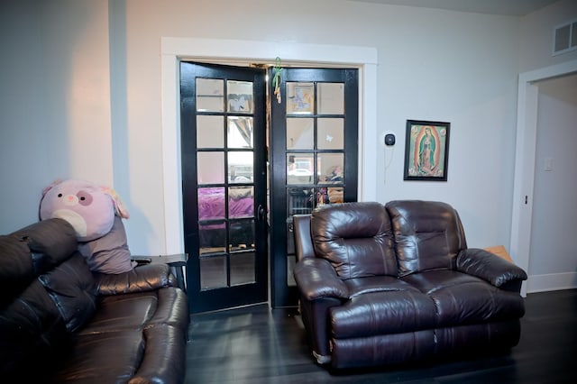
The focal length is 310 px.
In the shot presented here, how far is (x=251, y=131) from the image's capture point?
289cm

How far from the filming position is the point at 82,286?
73.0 inches

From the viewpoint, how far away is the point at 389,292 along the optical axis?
6.81ft

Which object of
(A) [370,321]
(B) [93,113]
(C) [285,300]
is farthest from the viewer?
(C) [285,300]

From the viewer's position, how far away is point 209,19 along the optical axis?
2.61 metres

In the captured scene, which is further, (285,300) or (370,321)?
(285,300)

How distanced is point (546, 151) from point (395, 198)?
1783 millimetres

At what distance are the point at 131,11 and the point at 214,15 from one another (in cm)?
65

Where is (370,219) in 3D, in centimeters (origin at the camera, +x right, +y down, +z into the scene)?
(68, 23, 258)

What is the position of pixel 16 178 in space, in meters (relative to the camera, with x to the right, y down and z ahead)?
(-1.84, -0.09, 2.10)

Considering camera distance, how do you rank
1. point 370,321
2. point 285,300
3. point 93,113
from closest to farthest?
1. point 370,321
2. point 93,113
3. point 285,300

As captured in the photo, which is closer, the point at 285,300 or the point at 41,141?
the point at 41,141

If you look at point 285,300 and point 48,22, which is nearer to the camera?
point 48,22

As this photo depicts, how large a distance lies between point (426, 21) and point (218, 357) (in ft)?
11.3

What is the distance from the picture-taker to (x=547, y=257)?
3406mm

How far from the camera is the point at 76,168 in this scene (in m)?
2.35

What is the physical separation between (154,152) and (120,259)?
905 millimetres

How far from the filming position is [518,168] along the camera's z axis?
10.6ft

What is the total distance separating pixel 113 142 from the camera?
244cm

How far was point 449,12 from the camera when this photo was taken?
9.98 feet

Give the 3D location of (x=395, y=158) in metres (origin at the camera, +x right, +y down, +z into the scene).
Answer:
(1.05, -0.33, 3.06)

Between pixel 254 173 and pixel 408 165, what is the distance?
152 centimetres

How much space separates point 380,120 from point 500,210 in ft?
5.48
